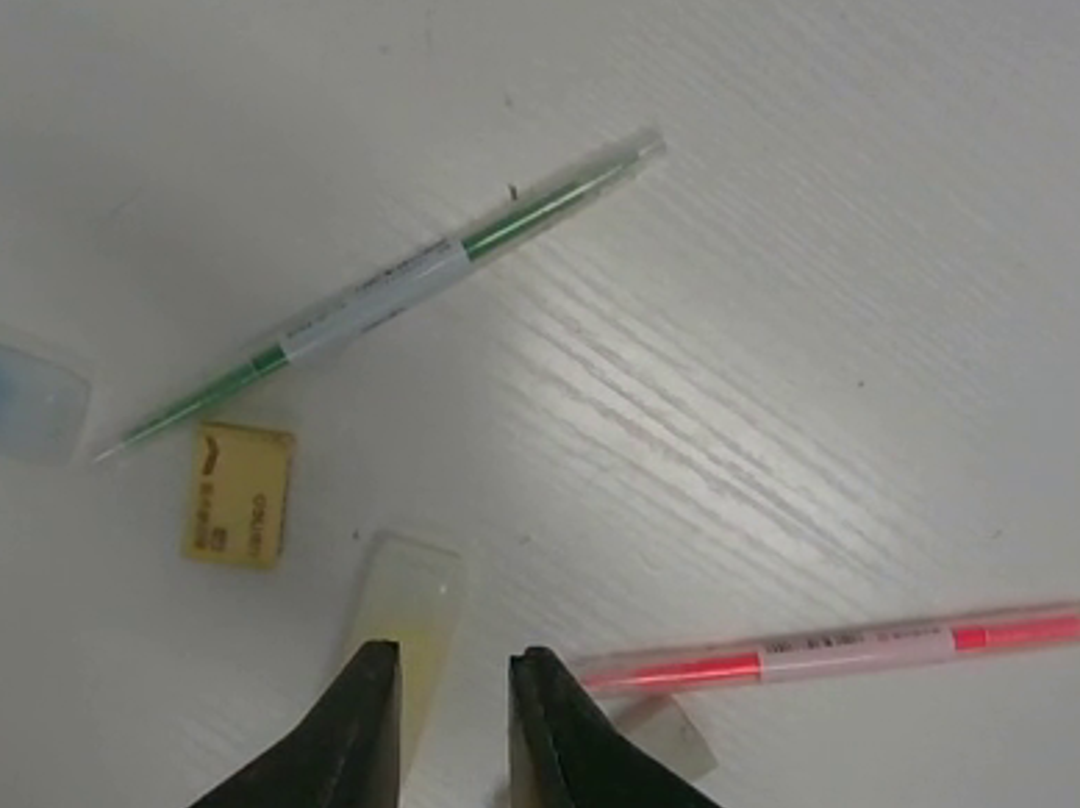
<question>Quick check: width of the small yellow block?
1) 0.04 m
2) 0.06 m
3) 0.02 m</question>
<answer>3) 0.02 m</answer>
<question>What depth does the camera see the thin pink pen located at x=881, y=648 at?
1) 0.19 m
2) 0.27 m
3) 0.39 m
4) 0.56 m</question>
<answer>2) 0.27 m</answer>
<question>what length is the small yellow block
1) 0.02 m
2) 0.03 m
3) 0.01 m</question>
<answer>2) 0.03 m</answer>
